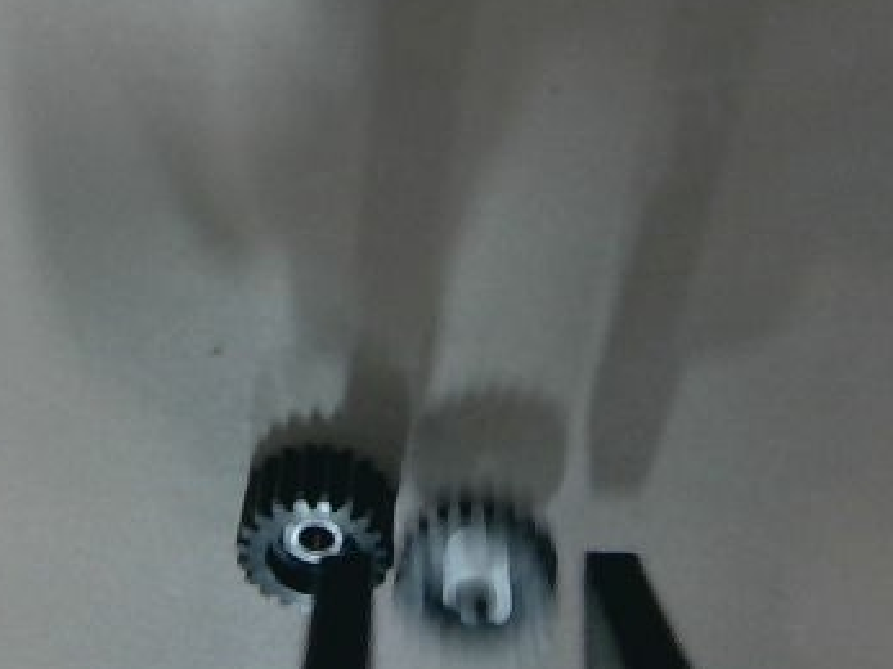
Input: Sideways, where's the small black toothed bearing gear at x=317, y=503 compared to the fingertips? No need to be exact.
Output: left 2 cm
